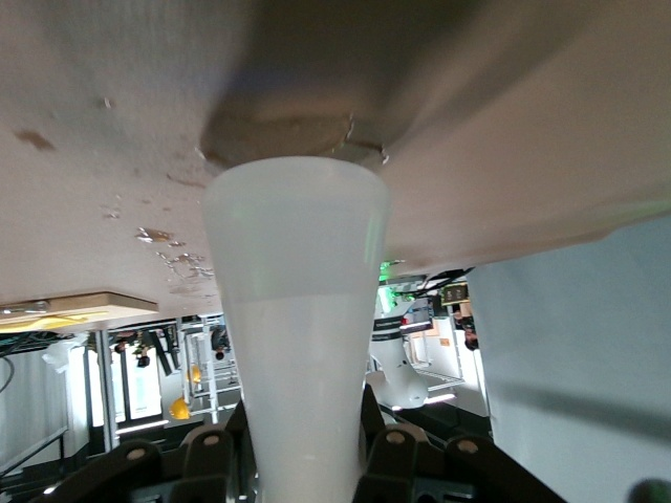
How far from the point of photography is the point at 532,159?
0.204 meters

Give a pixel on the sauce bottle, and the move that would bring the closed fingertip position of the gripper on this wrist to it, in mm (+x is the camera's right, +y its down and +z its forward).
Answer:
(299, 294), offset (0, -48, -47)

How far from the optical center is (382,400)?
4.137 feet

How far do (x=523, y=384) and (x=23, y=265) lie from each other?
2.016 metres

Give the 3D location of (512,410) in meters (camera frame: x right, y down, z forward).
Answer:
(0.848, 0.765, 1.961)

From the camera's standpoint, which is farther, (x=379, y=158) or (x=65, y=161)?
(x=379, y=158)

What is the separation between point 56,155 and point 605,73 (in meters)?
0.171

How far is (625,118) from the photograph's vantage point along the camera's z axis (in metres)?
0.166

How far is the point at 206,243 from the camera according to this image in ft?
0.962

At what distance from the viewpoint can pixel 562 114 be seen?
5.99 inches

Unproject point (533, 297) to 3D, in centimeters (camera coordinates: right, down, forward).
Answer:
(84.3, 19.0, 174.5)

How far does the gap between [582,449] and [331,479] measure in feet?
6.233

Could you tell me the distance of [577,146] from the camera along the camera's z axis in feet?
0.637

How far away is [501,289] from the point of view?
1942mm

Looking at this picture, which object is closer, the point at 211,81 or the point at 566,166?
the point at 211,81

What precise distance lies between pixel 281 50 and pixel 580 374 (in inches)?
72.03

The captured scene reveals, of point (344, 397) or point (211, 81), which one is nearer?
point (211, 81)

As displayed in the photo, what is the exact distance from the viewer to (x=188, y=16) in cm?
7.6
